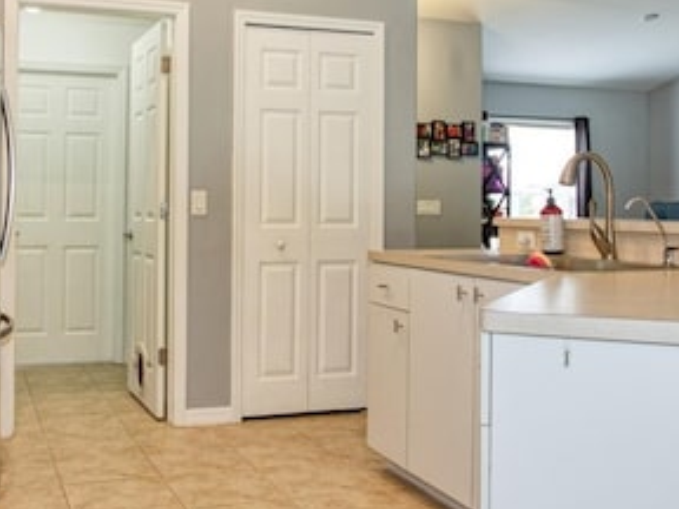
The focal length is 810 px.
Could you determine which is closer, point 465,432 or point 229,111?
point 465,432

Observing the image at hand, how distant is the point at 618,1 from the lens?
6739 mm

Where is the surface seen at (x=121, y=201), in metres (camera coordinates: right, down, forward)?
(-1.44, -0.35, 5.25)

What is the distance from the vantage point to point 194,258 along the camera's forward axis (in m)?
3.87

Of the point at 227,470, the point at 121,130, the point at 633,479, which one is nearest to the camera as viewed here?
the point at 633,479

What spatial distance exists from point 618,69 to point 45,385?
6696 millimetres

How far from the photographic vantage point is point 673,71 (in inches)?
349

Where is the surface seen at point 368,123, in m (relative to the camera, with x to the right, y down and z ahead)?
(0.15, -0.68, 4.20)

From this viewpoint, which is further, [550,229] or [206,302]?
[206,302]

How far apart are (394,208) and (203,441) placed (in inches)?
60.8

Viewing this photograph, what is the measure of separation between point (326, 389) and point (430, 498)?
124cm

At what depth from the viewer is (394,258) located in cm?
307

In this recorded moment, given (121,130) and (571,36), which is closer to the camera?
(121,130)

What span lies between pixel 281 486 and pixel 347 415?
110 cm

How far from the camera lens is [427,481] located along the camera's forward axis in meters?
2.87

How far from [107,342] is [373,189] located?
89.9 inches

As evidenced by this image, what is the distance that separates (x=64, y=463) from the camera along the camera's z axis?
10.8 feet

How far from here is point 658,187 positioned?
31.5 ft

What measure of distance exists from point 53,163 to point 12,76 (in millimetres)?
1781

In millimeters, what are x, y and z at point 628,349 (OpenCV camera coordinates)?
(488, 160, 1448)

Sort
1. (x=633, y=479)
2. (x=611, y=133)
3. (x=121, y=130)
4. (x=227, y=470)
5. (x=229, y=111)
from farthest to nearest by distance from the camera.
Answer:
(x=611, y=133) > (x=121, y=130) > (x=229, y=111) > (x=227, y=470) > (x=633, y=479)

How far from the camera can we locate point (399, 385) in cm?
303

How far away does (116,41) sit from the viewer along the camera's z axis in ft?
17.0
